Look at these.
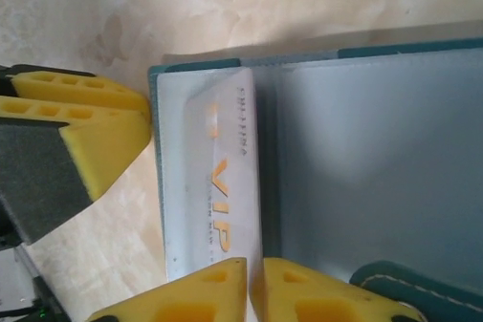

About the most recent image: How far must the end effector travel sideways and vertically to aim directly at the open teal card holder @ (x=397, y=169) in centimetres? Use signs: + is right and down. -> 3.2, -2.8
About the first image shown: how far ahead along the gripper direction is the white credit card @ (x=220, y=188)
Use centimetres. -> 2.9
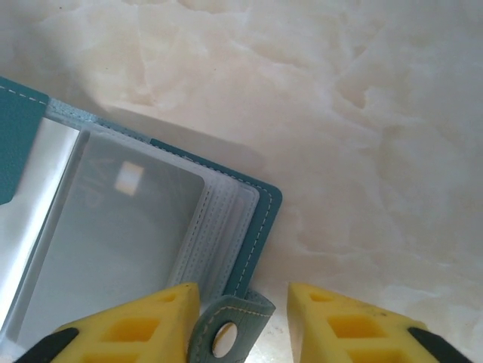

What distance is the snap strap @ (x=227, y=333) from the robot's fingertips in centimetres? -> 1.1
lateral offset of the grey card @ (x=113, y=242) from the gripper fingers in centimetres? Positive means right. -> -4.6
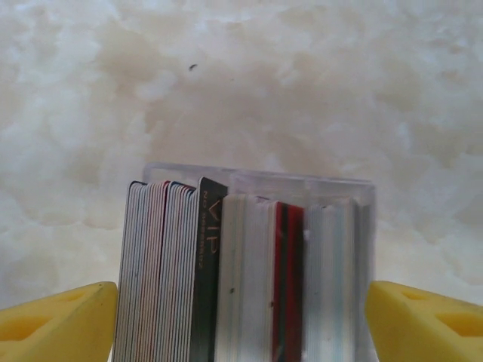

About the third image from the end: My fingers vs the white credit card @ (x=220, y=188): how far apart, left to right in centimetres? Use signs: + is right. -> -1.1
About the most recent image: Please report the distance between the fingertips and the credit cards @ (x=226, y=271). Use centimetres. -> 1.6
